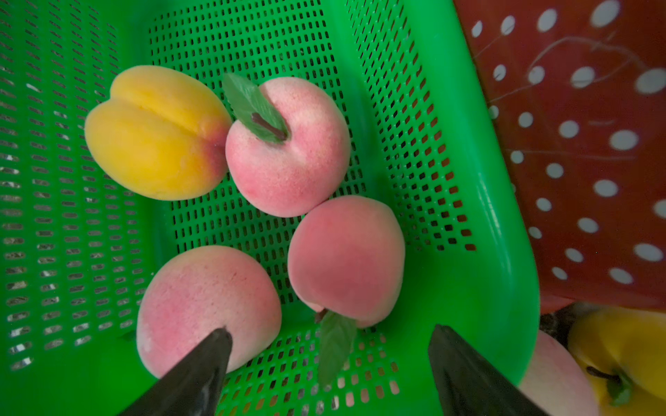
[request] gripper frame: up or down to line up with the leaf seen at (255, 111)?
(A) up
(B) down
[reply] (A)
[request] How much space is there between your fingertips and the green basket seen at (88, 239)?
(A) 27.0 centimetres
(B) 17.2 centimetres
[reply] (B)
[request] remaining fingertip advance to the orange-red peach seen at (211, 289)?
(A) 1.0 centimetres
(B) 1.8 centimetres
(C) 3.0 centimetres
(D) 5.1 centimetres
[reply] (C)
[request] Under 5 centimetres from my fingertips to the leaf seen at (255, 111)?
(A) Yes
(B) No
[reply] (B)
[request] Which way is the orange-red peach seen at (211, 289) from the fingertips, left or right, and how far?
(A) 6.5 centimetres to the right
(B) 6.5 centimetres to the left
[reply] (B)
